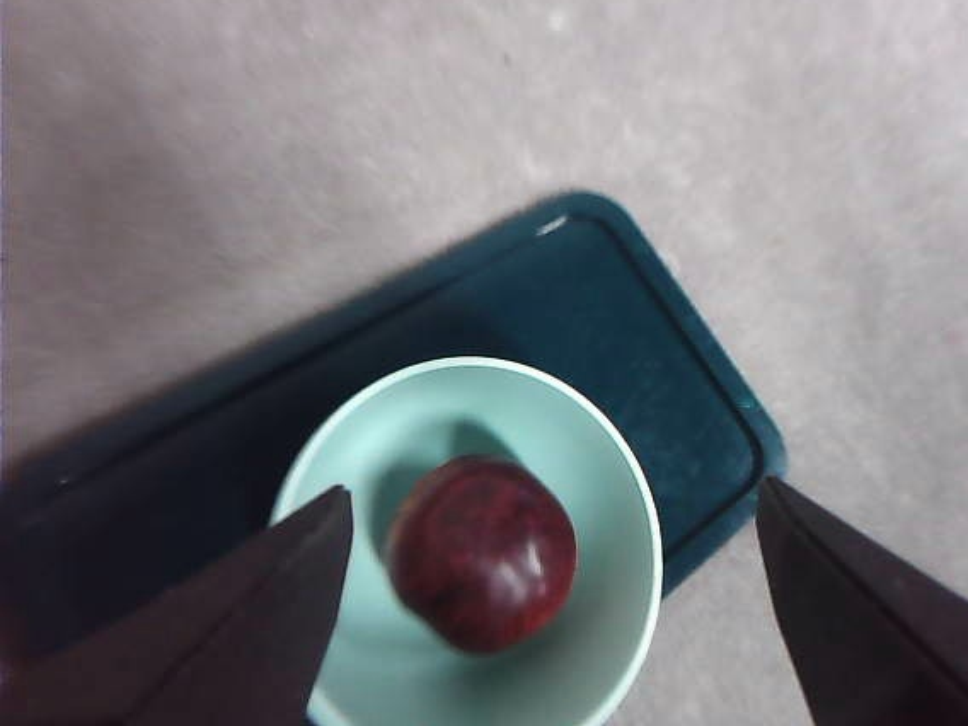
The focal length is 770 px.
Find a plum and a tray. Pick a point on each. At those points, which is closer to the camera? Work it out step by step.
Plum: at (479, 539), depth: about 23.8 cm
Tray: at (563, 290), depth: about 33.6 cm
Compare the depths: 23.8 < 33.6
Closer: plum
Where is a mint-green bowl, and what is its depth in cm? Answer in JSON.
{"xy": [433, 411], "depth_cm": 27.9}
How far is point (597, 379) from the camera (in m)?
0.329
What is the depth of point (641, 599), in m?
0.255
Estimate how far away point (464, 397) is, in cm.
27.5
